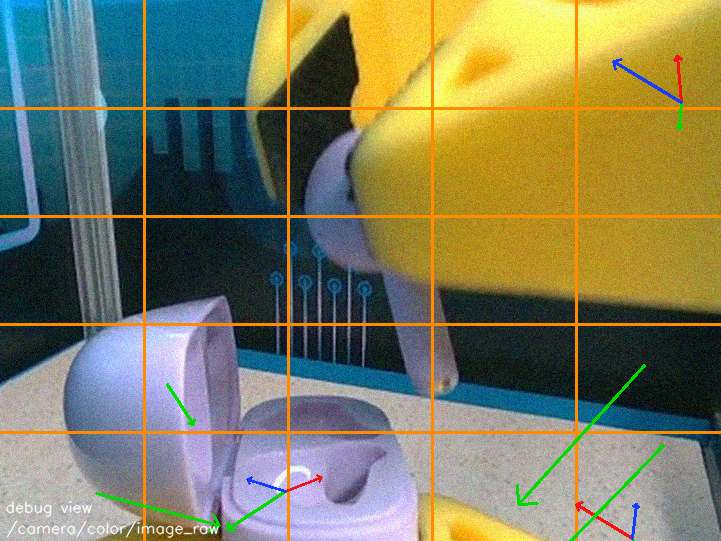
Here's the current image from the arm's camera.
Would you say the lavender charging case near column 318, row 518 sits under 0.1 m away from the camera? Yes.
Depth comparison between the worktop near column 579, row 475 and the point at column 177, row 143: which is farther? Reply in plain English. Of the worktop near column 579, row 475 and the point at column 177, row 143, the one sitting further away is the point at column 177, row 143.
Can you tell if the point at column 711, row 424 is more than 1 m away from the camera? No.
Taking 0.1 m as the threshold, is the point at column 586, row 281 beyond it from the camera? No.
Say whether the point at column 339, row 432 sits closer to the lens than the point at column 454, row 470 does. Yes.
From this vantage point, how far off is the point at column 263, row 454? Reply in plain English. The distance from the camera to the point at column 263, row 454 is 0.072 m.
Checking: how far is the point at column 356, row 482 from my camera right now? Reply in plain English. The photo places the point at column 356, row 482 at a depth of 0.072 m.
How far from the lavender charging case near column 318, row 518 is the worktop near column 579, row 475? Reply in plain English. Measured point to point, the worktop near column 579, row 475 and the lavender charging case near column 318, row 518 are 0.581 m apart.
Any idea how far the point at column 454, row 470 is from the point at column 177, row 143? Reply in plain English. Going straight from the point at column 454, row 470 to the point at column 177, row 143 covers 0.494 m.
